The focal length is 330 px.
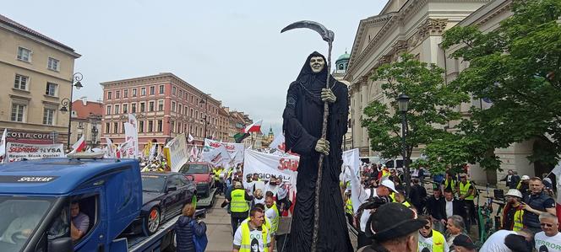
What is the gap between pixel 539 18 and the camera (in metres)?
9.73

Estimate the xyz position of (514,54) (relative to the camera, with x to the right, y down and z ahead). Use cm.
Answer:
(656, -201, 935)

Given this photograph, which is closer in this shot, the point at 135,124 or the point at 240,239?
the point at 240,239

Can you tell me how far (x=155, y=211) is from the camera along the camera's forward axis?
7.50 m

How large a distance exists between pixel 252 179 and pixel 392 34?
34.7m

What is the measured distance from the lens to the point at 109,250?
4816 millimetres

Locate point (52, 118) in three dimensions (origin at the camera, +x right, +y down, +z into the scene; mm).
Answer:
(-26774, -894, 39312)

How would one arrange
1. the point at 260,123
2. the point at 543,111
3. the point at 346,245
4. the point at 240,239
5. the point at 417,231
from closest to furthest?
the point at 417,231 < the point at 346,245 < the point at 240,239 < the point at 543,111 < the point at 260,123

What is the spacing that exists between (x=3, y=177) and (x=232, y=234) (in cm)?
695

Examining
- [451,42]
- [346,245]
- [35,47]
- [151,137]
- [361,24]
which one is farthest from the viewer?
[151,137]

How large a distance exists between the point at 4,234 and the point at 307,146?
10.8 feet

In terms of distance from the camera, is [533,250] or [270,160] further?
[270,160]

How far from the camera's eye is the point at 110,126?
69.8m

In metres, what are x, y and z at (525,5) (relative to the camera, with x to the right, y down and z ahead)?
(7.70, -3.79, 10.48)

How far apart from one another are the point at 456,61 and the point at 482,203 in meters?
15.7

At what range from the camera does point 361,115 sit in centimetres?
5625

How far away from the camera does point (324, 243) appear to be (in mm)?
3643

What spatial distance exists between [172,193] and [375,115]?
36.7 ft

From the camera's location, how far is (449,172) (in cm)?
1093

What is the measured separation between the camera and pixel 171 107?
65.2 m

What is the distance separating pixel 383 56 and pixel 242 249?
130ft

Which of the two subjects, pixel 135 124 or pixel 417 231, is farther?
pixel 135 124

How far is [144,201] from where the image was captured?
7.62 meters
